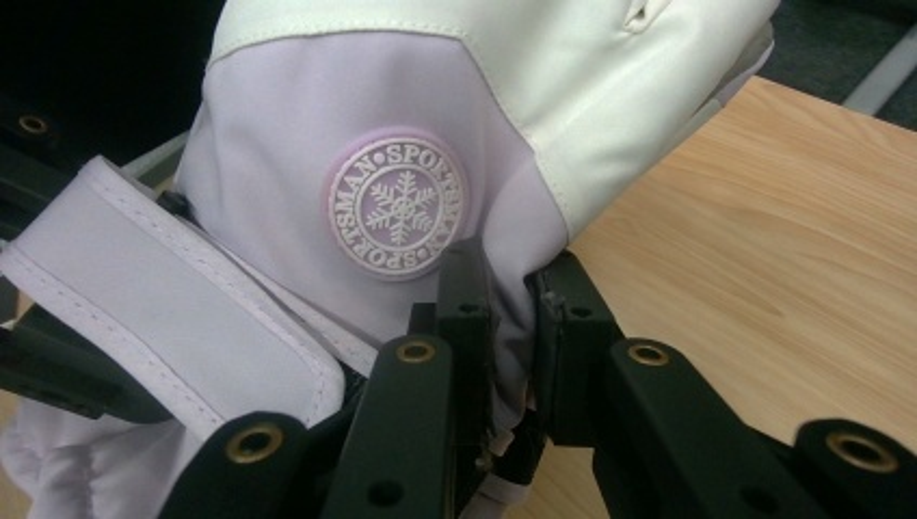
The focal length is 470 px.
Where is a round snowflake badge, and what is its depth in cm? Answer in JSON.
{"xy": [399, 204], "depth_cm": 9.2}
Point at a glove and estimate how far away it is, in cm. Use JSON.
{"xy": [541, 65], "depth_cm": 9.1}
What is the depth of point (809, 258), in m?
0.280
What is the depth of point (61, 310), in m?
0.095
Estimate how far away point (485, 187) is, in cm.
9.7
